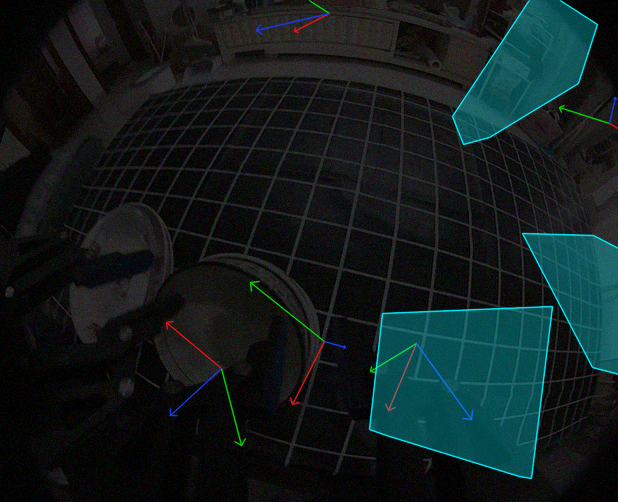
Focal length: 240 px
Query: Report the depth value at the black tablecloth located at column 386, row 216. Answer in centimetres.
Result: 25.9
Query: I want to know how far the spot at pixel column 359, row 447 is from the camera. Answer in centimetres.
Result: 18.3
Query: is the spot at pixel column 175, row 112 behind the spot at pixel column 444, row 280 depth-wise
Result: Yes
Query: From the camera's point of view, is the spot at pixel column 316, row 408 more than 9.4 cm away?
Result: Yes
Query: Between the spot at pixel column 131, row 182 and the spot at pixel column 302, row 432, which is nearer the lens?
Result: spot at pixel column 302, row 432
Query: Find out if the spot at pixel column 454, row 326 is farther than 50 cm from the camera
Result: No
